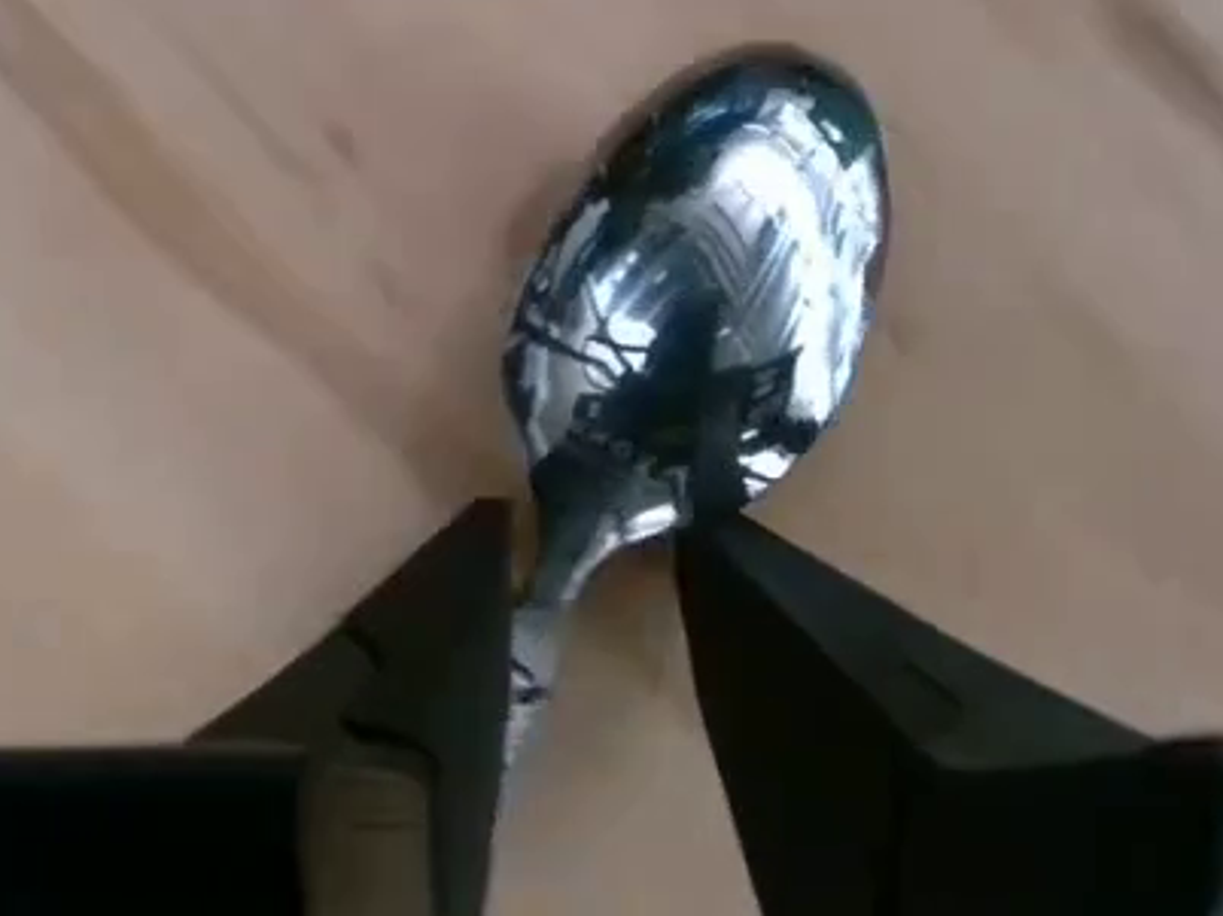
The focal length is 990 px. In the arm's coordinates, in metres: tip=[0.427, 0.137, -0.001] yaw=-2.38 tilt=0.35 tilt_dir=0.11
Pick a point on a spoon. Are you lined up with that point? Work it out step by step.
Spoon: at (692, 318)
Spot straight below the gripper: (613, 538)
Gap right in the image: about 0.009 m
Gap up in the image: about 0.026 m
Image right, in the arm's axes = (cos(yaw), sin(yaw)) = (cos(-2.38), sin(-2.38)) = (-0.724, -0.690)
Image up, in the arm's axes = (-sin(yaw), cos(yaw)) = (0.690, -0.724)
Move = gap right * image right + gap up * image up = 0.009 * (-0.724, -0.690) + 0.026 * (0.690, -0.724) = (0.011, -0.025) m
Target = tip + move = (0.427, 0.137) + (0.011, -0.025) = (0.438, 0.112) m
Length of the move = sqrt(0.011^2 + (-0.025)^2) = 0.027 m
Lined up (within 0.02 m)? 0.027 >= 0.02, so no
